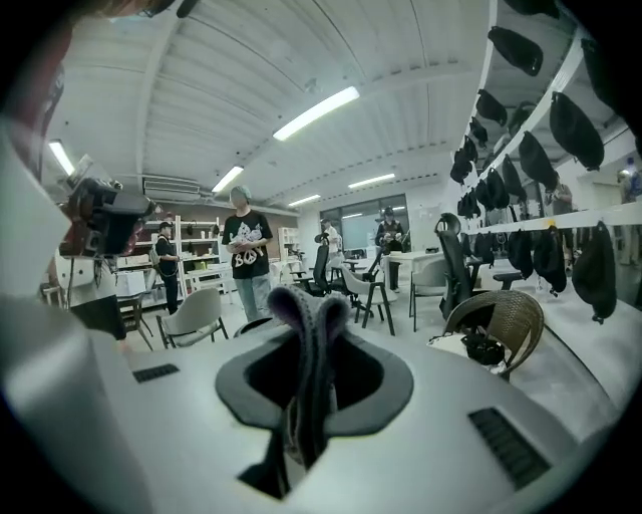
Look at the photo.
The camera sees the spot at (251, 160) at a depth of 2.49 meters.
Measured from the camera, the closer of the spot at (207, 305) and the spot at (319, 164) is the spot at (207, 305).
From the camera's viewpoint, the closer of the spot at (394, 161) and the spot at (341, 129) is the spot at (341, 129).
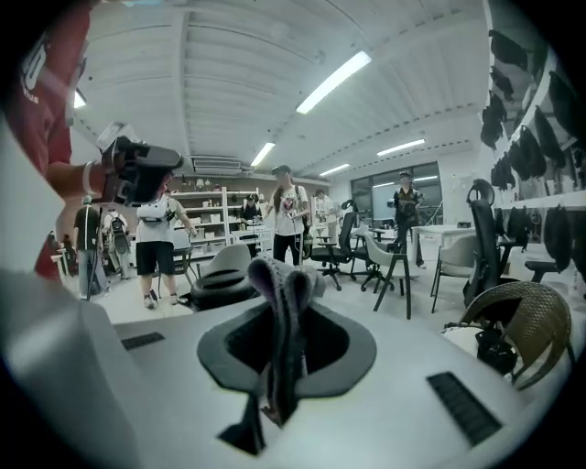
The camera sees the spot at (341, 147) at a depth of 3.44 meters.
Measured from the camera, the closer of the spot at (251, 147) and the spot at (329, 253) is the spot at (329, 253).
From the camera's viewpoint, the closer of the spot at (388, 249) and the spot at (273, 136) is the spot at (388, 249).
